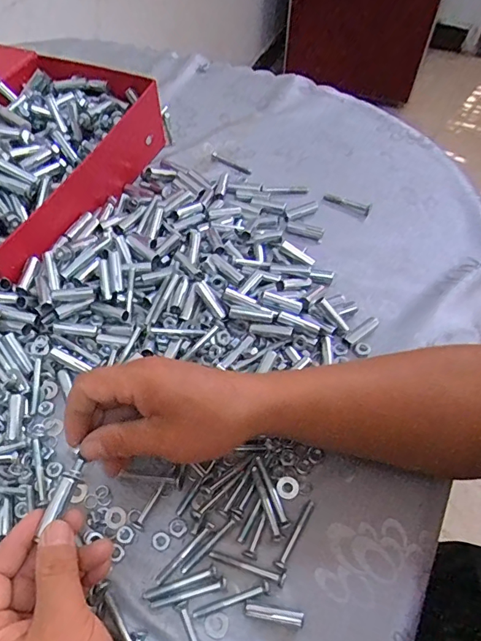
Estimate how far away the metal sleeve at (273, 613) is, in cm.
31.2
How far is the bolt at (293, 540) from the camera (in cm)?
34.0
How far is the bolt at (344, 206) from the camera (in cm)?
51.7
